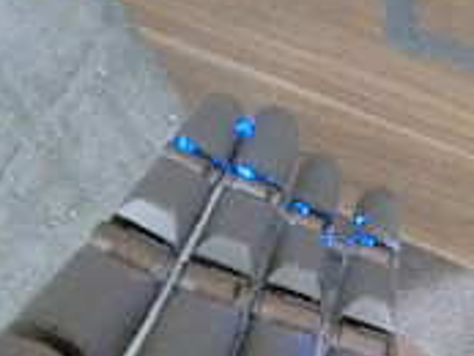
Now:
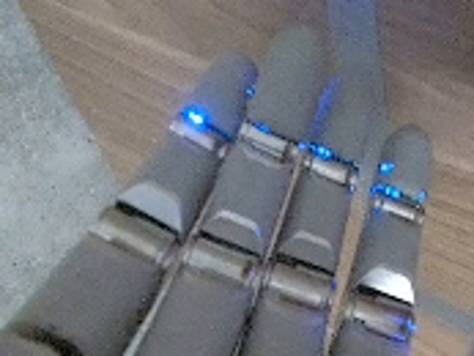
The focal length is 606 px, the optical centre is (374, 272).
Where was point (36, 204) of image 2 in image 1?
[35, 13]
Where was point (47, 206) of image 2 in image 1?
[46, 16]
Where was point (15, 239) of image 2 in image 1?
[22, 53]
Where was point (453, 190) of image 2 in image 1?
out of view
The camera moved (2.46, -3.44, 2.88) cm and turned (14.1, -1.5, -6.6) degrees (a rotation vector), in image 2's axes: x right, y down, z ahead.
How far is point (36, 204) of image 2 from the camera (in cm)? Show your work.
Match in image 1: (35, 13)
Lens distortion: small, but non-square pixels can throw off triangulation
Depth ≈ 38.2 cm
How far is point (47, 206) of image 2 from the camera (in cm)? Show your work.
Match in image 1: (46, 16)
Lens distortion: small, but non-square pixels can throw off triangulation
Depth ≈ 38.9 cm
